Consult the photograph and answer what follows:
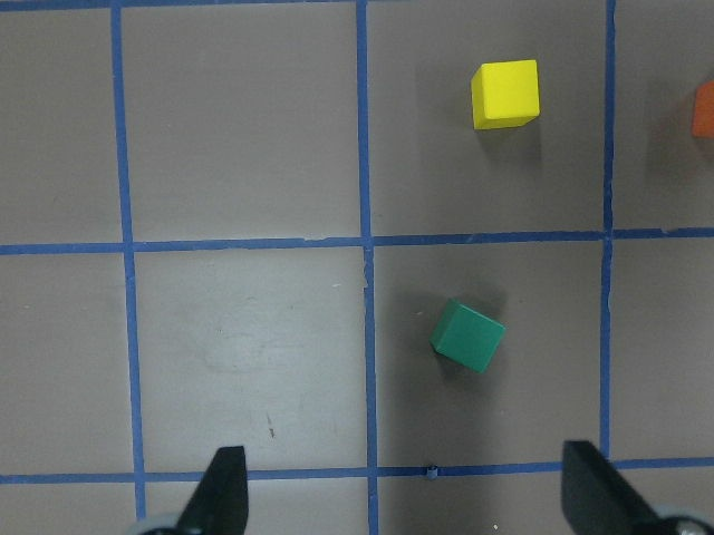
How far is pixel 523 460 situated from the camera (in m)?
0.538

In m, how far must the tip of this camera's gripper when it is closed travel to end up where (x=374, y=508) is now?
0.428

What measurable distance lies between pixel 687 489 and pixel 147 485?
22.26 inches

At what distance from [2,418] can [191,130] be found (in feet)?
1.173

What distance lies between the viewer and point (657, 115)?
515mm

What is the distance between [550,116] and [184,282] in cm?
40.4

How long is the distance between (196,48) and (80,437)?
1.362 ft

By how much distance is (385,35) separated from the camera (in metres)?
0.510

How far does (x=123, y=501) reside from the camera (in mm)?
541

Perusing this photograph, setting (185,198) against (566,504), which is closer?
(566,504)

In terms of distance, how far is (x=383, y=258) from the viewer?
0.525 meters

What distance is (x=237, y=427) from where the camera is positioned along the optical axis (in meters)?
0.537

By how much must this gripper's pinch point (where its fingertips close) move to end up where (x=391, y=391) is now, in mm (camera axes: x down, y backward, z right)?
(69, -374, 20)

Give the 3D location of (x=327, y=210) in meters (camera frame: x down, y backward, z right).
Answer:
(-0.060, -0.522, -0.033)

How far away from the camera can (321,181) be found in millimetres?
520

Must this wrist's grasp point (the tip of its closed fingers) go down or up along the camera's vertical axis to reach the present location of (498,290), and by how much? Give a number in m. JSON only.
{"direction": "up", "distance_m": 0.036}

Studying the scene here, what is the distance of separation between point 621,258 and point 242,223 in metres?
0.385

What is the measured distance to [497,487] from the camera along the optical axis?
0.541 m

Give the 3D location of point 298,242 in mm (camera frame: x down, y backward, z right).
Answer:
(-28, -524, -62)

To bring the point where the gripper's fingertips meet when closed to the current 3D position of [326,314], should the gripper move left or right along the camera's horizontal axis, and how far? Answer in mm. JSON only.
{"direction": "left", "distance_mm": 47}

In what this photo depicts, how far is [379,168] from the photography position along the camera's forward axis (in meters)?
0.519

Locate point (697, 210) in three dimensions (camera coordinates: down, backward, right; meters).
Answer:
(-0.060, -0.521, 0.341)

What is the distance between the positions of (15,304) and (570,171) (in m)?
0.580

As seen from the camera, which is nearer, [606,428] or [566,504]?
[566,504]
